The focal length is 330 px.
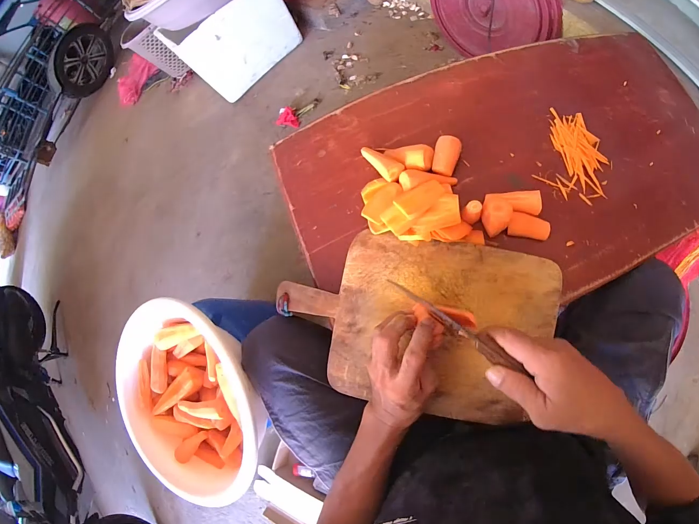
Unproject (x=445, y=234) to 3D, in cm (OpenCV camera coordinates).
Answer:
(12.0, -3.6, 40.5)

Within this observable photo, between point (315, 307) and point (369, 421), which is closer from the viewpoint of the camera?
point (369, 421)

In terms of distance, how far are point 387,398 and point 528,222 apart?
294 mm

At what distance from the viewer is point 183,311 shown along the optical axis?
0.480 meters

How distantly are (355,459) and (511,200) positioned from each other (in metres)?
0.403

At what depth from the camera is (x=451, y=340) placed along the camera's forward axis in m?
0.394

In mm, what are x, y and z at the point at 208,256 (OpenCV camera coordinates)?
(-490, -29, 1072)

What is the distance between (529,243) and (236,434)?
1.835 feet

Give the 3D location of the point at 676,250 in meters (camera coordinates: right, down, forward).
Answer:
(0.643, -0.047, 0.419)

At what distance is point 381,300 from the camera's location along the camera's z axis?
17.25 inches

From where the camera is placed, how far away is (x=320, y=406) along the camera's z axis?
1.388ft

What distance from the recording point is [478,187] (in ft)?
1.465

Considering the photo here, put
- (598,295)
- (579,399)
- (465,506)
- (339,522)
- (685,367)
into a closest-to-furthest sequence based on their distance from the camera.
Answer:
1. (579,399)
2. (465,506)
3. (339,522)
4. (598,295)
5. (685,367)

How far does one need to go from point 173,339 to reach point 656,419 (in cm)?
126.8

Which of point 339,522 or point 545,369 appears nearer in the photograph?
point 545,369

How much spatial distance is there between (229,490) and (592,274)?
2.155ft

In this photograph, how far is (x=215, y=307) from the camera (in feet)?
2.301

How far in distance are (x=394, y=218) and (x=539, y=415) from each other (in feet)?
0.966

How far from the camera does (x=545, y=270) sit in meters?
0.374

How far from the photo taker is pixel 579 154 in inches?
15.63

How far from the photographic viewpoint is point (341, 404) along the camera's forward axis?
420mm

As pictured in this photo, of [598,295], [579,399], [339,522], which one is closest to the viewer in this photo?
[579,399]

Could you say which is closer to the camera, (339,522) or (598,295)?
(339,522)
